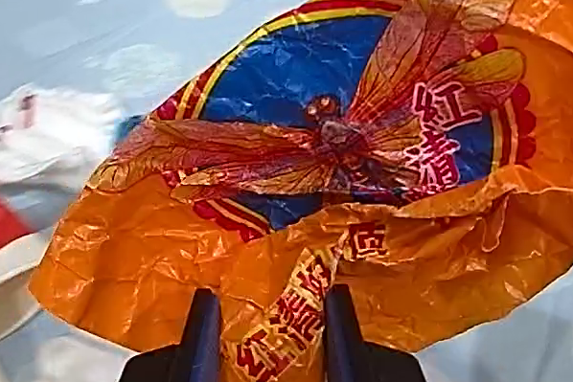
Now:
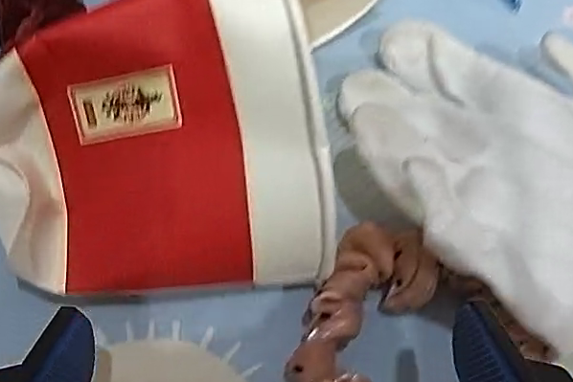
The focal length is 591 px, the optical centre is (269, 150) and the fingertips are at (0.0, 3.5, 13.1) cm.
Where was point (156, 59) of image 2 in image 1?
out of view
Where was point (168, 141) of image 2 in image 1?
out of view
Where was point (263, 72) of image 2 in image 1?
out of view
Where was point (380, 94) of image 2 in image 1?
[65, 354]
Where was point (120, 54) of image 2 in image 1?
out of view
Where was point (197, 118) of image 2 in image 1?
out of view
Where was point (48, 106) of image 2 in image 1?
out of view
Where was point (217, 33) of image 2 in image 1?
out of view
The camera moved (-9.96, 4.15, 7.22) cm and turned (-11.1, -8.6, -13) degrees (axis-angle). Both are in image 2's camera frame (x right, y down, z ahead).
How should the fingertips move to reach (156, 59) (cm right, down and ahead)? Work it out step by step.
In image 1: out of view, so can't triangulate
Depth ≈ 13.9 cm
Right of the camera = (x − centre x) × depth / focal length = (156 − 269) × 13.9 / 591 = -2.7 cm
Down from the camera = (y − centre y) × depth / focal length = (59 − 150) × 13.9 / 591 = -2.1 cm
From the fingertips = (right, down, depth) − fingertips = (-2.7, -2.1, 13.9) − (0.0, 3.5, 13.1) = (-2.7, -5.6, 0.8) cm
Between the fingers? no
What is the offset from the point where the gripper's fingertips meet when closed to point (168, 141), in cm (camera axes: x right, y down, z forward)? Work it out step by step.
In image 1: out of view, so can't triangulate
Depth ≈ 14.3 cm
Right of the camera = (x − centre x) × depth / focal length = (168 − 269) × 14.3 / 591 = -2.4 cm
Down from the camera = (y − centre y) × depth / focal length = (141 − 150) × 14.3 / 591 = -0.2 cm
From the fingertips = (right, down, depth) − fingertips = (-2.4, -0.2, 14.3) − (0.0, 3.5, 13.1) = (-2.4, -3.7, 1.2) cm
Between the fingers? no
